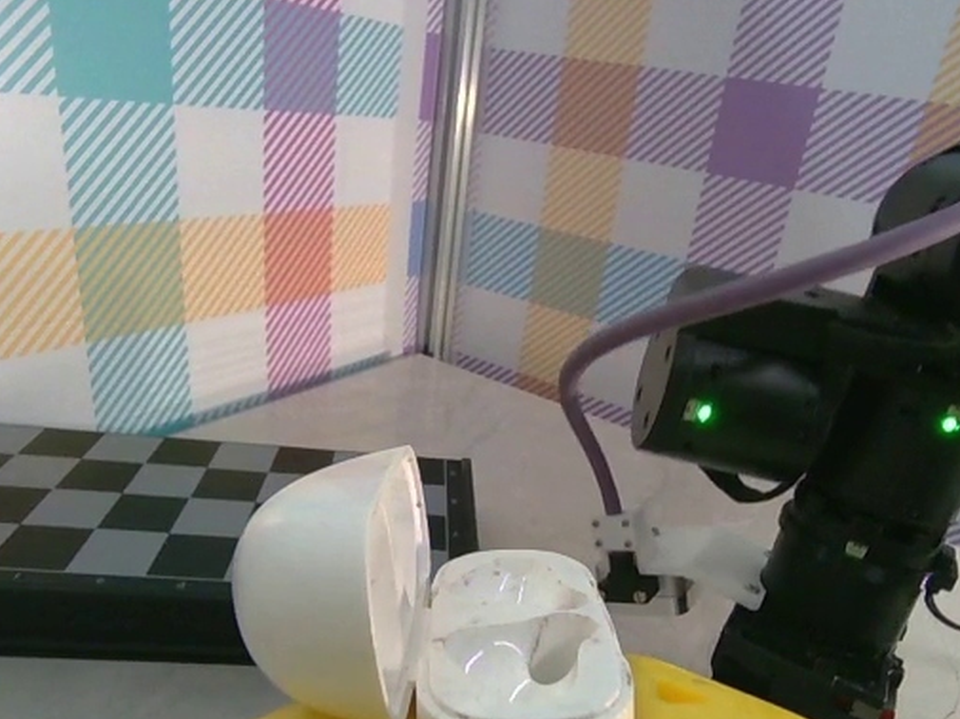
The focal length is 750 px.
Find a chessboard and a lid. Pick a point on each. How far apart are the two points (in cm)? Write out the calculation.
Chessboard: pixel (76, 543), depth ≈ 40.4 cm
Lid: pixel (329, 577), depth ≈ 6.2 cm
Gap in the image plane ≈ 23.2 cm
Depth gap = 40.4 − 6.2 = 34.2 cm
Total distance = √(gap in the image plane² + depth gap²) = √(23.2² + 34.2²) = 41.3 cm
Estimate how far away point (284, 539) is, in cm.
6.5
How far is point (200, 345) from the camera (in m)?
0.663
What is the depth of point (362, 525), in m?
0.065
